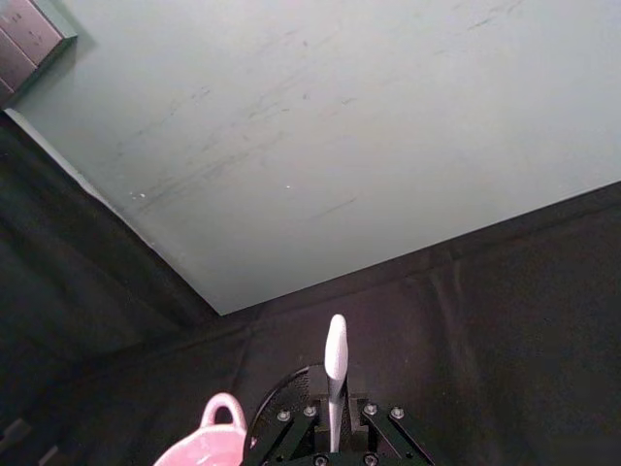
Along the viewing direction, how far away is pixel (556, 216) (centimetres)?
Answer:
38.5 centimetres.
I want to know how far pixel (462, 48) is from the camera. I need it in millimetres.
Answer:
611 millimetres.
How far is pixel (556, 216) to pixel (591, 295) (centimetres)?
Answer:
10.5 centimetres.
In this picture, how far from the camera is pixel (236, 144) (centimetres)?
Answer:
77.7 centimetres.
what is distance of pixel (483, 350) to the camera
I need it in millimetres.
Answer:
324 millimetres.
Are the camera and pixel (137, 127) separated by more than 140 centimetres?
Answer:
No.
